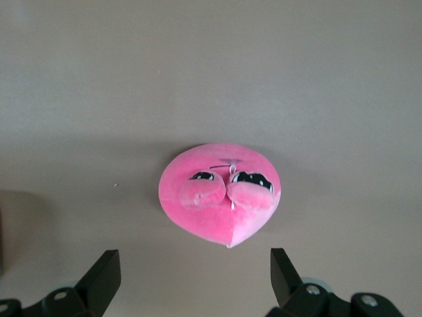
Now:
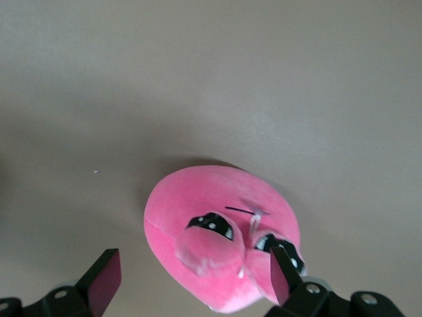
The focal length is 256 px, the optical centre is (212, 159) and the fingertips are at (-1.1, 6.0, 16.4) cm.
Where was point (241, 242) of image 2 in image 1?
[221, 181]
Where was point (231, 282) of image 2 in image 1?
[229, 215]
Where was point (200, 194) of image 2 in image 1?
[190, 165]
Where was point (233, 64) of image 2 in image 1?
[187, 69]
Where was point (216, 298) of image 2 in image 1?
[225, 232]
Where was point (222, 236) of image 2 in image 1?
[206, 179]
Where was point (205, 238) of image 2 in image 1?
[194, 183]
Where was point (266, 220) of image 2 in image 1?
[240, 167]
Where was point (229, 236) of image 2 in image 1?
[211, 178]
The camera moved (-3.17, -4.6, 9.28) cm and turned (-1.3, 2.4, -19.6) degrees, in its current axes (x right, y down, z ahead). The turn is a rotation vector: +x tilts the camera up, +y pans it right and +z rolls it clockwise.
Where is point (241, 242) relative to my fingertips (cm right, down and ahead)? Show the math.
Match in image 1: (221, 181)
Lens distortion: small
Corrected for the turn = (221, 181) rotated by (1.3, -2.4, 19.6) degrees = (204, 175)
Parallax in y = 175 − 242 = -67 px
Pixels from centre = 175 − 159 = 16 px
Depth = (focal length × move down − pixels from centre × move ahead) / parallax = (256 × (-4.6) − 16 × 9.28) / (-67) = (-1177.6 − 148.48) / (-67) = -1326.08 / (-67) = 19.8 cm
Right of the camera = (x − centre x) × depth / focal length = (241 − 212) × 19.8 / 256 = 2.2 cm
Down from the camera = (y − centre y) × depth / focal length = (242 − 159) × 19.8 / 256 = 6.4 cm
From the fingertips = (right, down, depth) − fingertips = (2.2, 6.4, 19.8) − (-1.1, 6.0, 16.4) = (3.3, 0.4, 3.4) cm
Would the fingertips close on that exact spot? no
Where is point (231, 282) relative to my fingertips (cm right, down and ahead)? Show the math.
Match in image 1: (229, 215)
Lens distortion: small
Corrected for the turn = (229, 215) rotated by (1.3, -2.4, 19.6) degrees = (200, 210)
Parallax in y = 210 − 282 = -72 px
Pixels from centre = 210 − 159 = 51 px
Depth = (focal length × move down − pixels from centre × move ahead) / parallax = (256 × (-4.6) − 51 × 9.28) / (-72) = (-1177.6 − 473.28) / (-72) = -1650.88 / (-72) = 22.9 cm
Right of the camera = (x − centre x) × depth / focal length = (231 − 212) × 22.9 / 256 = 1.7 cm
Down from the camera = (y − centre y) × depth / focal length = (282 − 159) × 22.9 / 256 = 11.0 cm
From the fingertips = (right, down, depth) − fingertips = (1.7, 11.0, 22.9) − (-1.1, 6.0, 16.4) = (2.8, 5.0, 6.5) cm
Would the fingertips close on that exact spot? no
